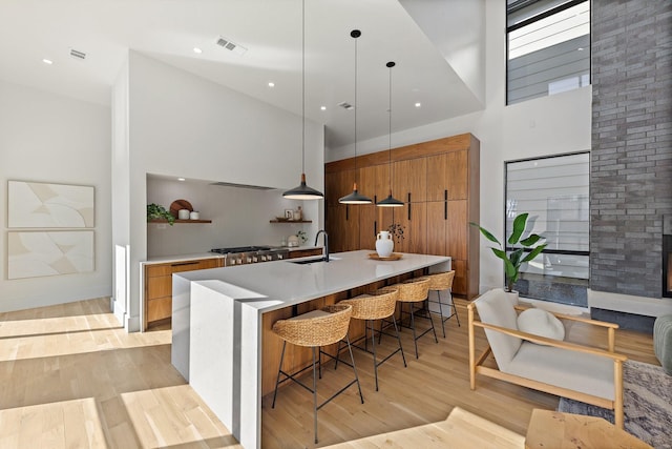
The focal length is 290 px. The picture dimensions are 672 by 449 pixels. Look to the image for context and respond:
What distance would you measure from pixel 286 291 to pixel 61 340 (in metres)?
2.95

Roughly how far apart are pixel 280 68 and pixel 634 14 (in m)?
4.46

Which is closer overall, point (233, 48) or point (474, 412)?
point (474, 412)

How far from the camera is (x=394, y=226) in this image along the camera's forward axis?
5645 millimetres

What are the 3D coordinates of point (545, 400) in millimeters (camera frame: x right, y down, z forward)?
(1545, 1293, 2141)

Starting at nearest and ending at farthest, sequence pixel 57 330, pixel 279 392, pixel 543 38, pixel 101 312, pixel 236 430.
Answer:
1. pixel 236 430
2. pixel 279 392
3. pixel 57 330
4. pixel 101 312
5. pixel 543 38

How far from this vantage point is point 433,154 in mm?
5086

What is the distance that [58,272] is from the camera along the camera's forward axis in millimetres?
4398

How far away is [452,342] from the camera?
10.4 feet

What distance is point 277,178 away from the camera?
5082mm

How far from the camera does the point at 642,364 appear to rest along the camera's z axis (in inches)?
106

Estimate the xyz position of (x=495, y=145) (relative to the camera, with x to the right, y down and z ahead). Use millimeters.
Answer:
(2798, -1385, 5105)

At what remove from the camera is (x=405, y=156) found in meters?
5.42

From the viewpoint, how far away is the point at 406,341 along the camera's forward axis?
3197 mm

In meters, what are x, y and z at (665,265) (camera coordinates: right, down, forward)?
(3.82, 0.48, 3.37)

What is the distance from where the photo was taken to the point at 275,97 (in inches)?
183

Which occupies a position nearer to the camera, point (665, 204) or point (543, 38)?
point (665, 204)

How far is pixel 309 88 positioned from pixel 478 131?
316 centimetres

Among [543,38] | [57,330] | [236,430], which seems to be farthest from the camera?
[543,38]

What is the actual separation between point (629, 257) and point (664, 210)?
2.07 ft

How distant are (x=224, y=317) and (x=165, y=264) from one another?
2263 millimetres

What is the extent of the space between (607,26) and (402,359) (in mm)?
4944

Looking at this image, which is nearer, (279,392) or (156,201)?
(279,392)
